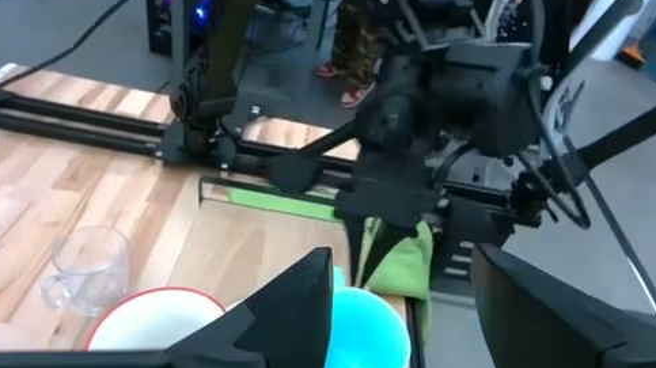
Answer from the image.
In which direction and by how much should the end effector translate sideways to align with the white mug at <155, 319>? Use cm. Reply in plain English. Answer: 14.1 centimeters to the left, approximately.
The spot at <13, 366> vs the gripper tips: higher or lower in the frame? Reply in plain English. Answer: In the frame, the spot at <13, 366> appears lower than the gripper tips.
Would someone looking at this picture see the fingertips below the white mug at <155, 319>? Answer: No.
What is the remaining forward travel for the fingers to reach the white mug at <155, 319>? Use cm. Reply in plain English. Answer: 13.5 centimeters from the fingertips.
